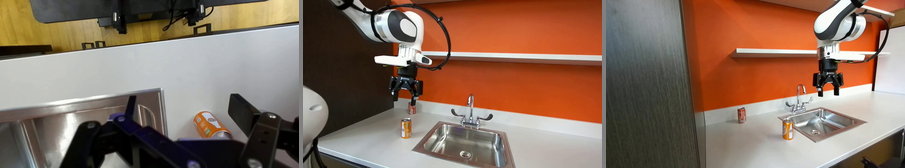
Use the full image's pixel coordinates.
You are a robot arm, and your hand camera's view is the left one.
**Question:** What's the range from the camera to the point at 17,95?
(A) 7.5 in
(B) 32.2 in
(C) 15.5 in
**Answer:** C

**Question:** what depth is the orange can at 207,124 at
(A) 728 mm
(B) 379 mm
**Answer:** B

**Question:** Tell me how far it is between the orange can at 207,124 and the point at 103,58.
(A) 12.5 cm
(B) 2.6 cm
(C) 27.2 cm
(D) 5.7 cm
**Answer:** C

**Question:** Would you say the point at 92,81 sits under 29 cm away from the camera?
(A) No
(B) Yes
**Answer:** A

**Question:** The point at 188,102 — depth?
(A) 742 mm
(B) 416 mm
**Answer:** B

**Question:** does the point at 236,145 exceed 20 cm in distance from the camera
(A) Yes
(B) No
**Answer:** B

